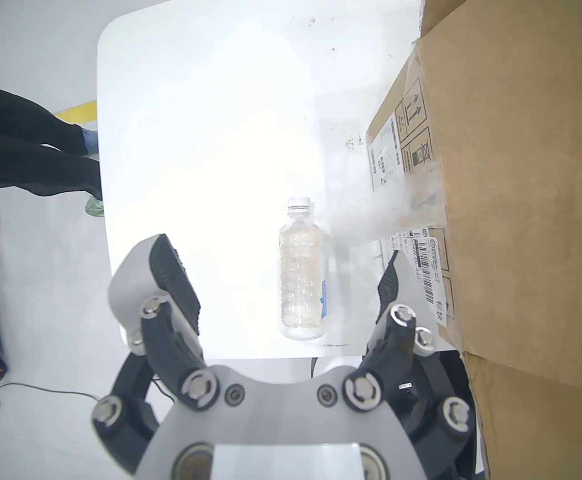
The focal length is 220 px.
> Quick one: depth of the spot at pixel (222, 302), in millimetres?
Close to 338 mm.
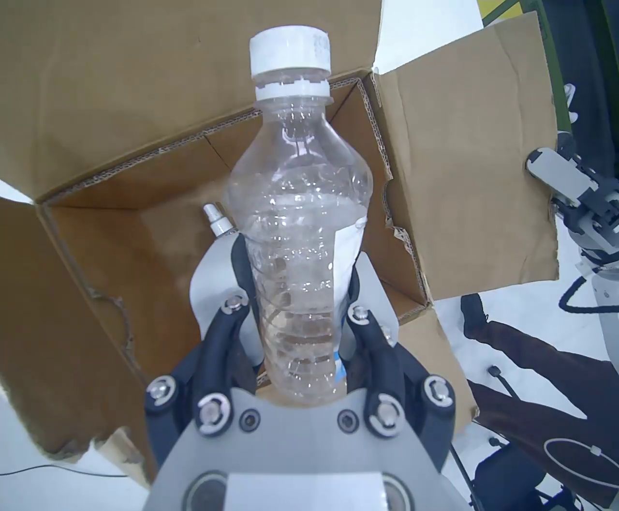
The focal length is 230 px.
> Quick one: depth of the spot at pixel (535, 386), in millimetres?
Close to 1311 mm.
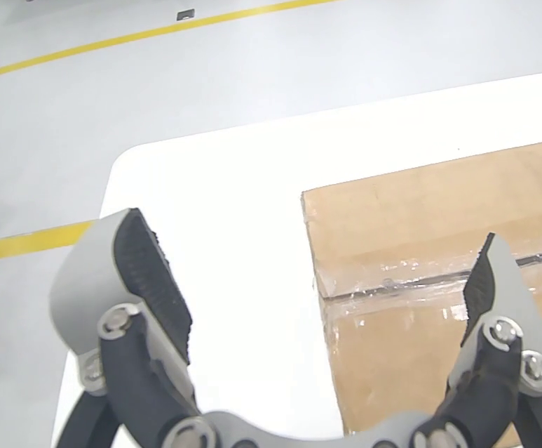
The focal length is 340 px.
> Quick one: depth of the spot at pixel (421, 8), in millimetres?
Close to 1795 mm.
